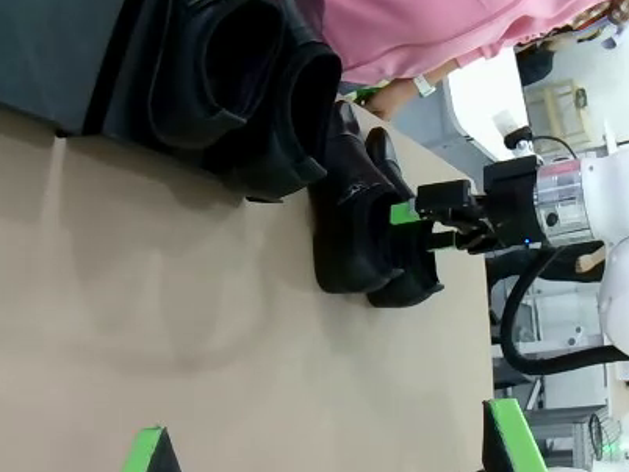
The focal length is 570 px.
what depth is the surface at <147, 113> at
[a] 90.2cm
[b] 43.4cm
b

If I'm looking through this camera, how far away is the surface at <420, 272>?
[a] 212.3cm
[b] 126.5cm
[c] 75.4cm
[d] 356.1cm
c

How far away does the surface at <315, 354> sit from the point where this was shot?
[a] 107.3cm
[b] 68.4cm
b

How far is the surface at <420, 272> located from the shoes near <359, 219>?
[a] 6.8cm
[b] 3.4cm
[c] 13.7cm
c

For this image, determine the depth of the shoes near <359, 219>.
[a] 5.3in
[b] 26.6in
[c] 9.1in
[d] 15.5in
b

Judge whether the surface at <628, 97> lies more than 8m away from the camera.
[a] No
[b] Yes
a

